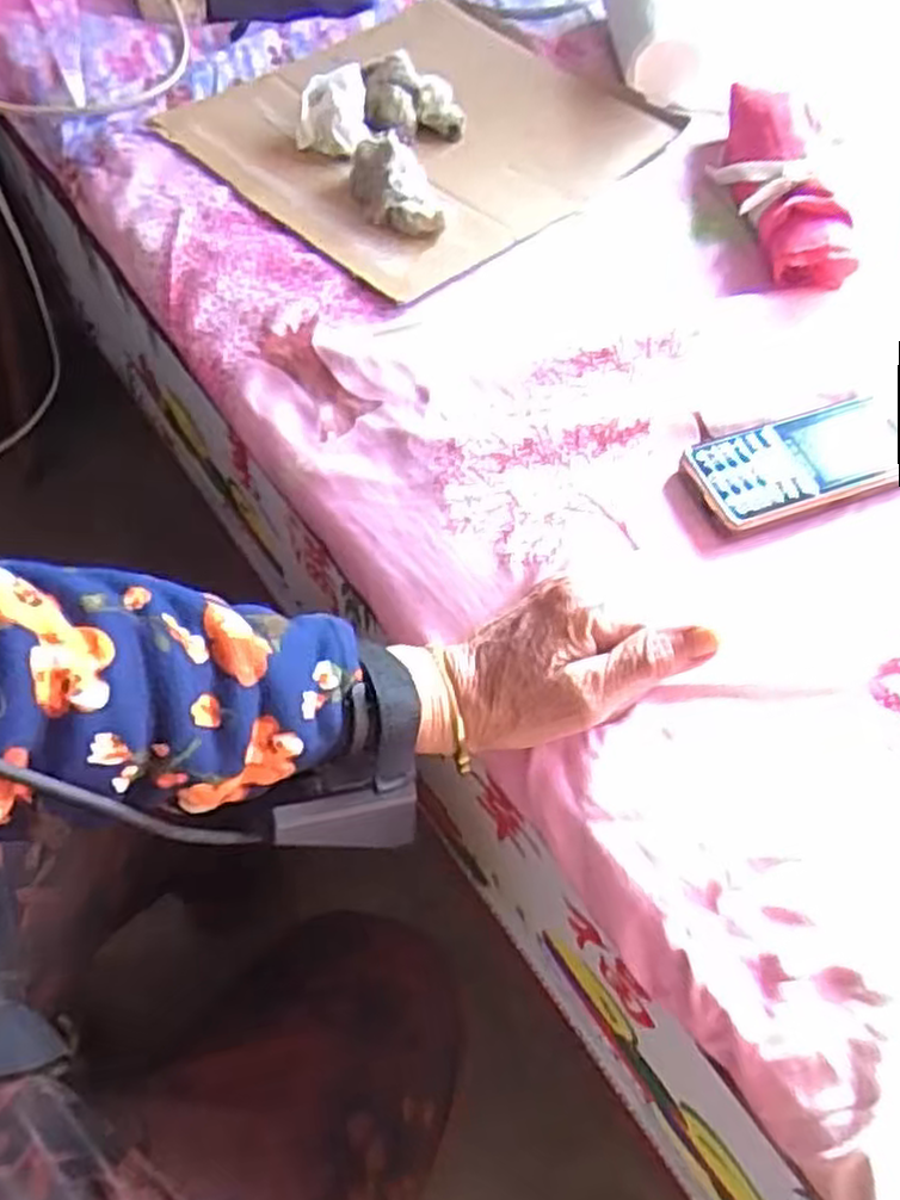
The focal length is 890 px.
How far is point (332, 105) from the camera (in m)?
0.590
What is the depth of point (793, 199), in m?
0.580
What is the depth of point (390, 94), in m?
0.607
